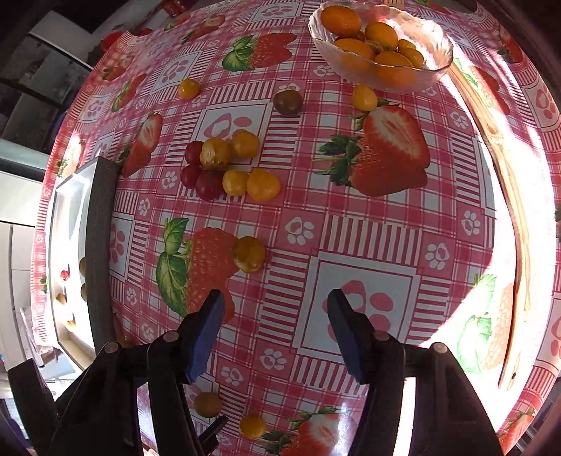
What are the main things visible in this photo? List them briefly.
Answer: Small round fruits, a clear bowl of orange fruit, a long wooden stick, a white tray with a dark rim, a patterned tablecloth, black gripper fingers
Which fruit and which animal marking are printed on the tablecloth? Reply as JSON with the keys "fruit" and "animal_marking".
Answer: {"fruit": "strawberry", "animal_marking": "paw print"}
Estimate the camera's range to the yellow-brown fruit at (x=249, y=254). (in cm)
Answer: Around 13.3cm
If you measured from the camera, would the surface at (x=222, y=376) or the surface at (x=428, y=228) be closer?
Answer: The surface at (x=428, y=228)
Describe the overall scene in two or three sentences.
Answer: A camera looks down on a table covered with a red and white patterned cloth, where small round fruits in yellow, orange and dark red are scattered about. A clear bowl of orange fruit sits at the top, a long wooden stick lies on the right, and part of a white tray with a dark rim shows on the left. Black gripper fingers reach in from the bottom edge, and bright sunlight falls across the right side.
